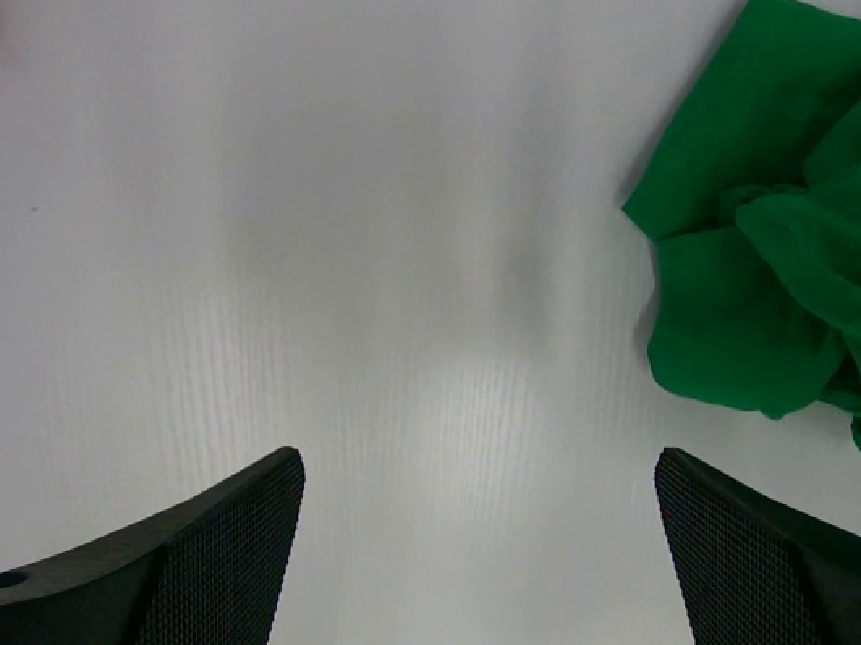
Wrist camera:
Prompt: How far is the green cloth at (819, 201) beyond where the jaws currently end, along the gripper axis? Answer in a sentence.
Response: It's 0.122 m.

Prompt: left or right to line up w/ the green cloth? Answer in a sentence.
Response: That's right.

